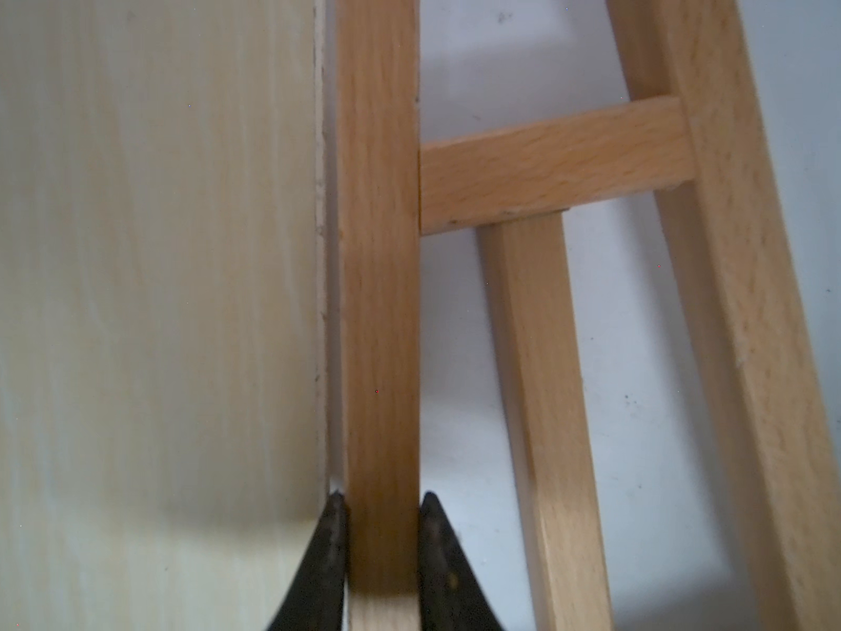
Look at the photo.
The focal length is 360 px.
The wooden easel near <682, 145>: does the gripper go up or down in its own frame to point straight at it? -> Shift up.
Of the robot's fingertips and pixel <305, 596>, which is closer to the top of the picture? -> The robot's fingertips are closer to the top edge than pixel <305, 596>.
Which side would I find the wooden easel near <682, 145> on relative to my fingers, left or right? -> From what I can see, right.
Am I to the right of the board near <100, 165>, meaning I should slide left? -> yes
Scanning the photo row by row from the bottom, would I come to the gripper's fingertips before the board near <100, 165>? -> Yes.
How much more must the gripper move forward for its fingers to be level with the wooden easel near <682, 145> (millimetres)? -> That'd be 31 millimetres.
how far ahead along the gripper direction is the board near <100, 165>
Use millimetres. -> About 34 millimetres, forward only.
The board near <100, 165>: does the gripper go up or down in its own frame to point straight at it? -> Shift up.
